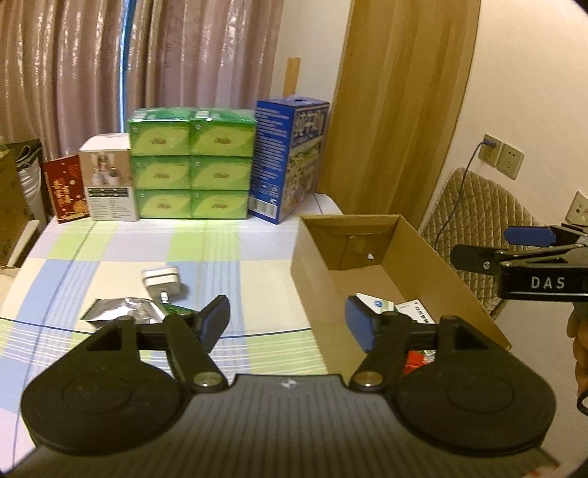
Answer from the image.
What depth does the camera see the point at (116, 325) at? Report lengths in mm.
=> 79
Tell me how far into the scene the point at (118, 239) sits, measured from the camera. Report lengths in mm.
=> 509
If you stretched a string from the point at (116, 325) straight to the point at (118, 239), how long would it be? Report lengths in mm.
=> 528
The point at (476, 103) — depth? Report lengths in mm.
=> 697
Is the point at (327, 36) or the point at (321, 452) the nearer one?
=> point at (321, 452)
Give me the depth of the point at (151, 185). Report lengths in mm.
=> 538
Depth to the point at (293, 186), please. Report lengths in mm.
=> 648
